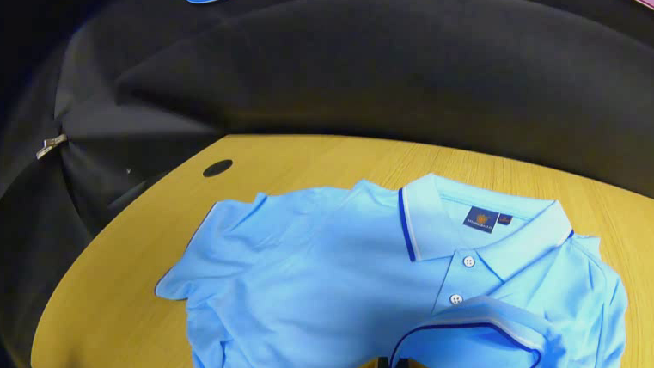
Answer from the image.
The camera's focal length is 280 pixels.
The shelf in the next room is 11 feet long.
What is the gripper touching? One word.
Shirt

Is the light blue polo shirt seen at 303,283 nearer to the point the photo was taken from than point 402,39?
Yes.

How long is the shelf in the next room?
The shelf in the next room is 11 feet long.

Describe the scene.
A light blue polo shirt with dark blue trim lies on a wooden table. One sleeve is folded across the front near the bottom of the view. Black fabric hangs behind the table.

